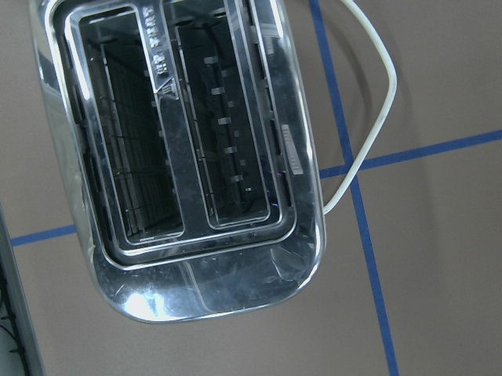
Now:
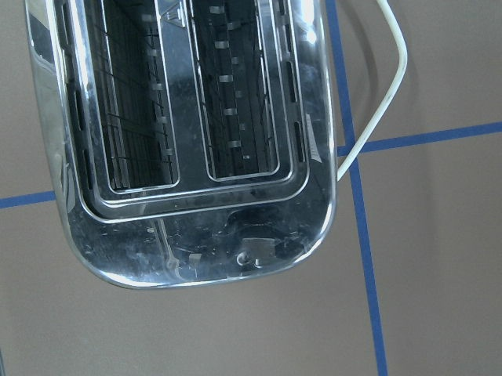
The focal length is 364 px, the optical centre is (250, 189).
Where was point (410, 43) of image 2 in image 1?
[400, 61]
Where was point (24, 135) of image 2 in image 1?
[50, 175]
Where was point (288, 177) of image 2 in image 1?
[279, 221]
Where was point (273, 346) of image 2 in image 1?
[289, 355]
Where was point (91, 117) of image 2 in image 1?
[105, 182]
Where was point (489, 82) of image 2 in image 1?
[481, 93]
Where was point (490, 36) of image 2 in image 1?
[479, 48]
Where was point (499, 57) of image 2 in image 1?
[489, 68]
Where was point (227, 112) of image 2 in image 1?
[227, 150]
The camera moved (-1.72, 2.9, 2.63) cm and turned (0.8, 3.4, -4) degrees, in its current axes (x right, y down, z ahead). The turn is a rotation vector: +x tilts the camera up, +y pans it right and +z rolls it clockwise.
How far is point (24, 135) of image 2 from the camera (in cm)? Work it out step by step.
Match in image 1: (50, 175)
Lens distortion: small
With the camera's turn undone = (50, 175) rotated by (-0.8, -3.4, 4) degrees = (22, 165)
Shift in y = 165 - 135 = 30 px
Pixels from centre = 165 - 189 = -24 px
Depth = (focal length * move down - pixels from centre * move ahead) / shift = (364 * 2.9 - (-24) * 2.63) / 30 = (1055.6 - (-63.12)) / 30 = 1118.72 / 30 = 37.3 cm
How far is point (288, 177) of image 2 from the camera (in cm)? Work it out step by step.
Match in image 1: (279, 221)
Lens distortion: small
With the camera's turn undone = (279, 221) rotated by (-0.8, -3.4, 4) degrees = (255, 227)
Shift in y = 227 - 177 = 50 px
Pixels from centre = 227 - 189 = 38 px
Depth = (focal length * move down - pixels from centre * move ahead) / shift = (364 * 2.9 - 38 * 2.63) / 50 = (1055.6 - 99.94) / 50 = 955.66 / 50 = 19.1 cm
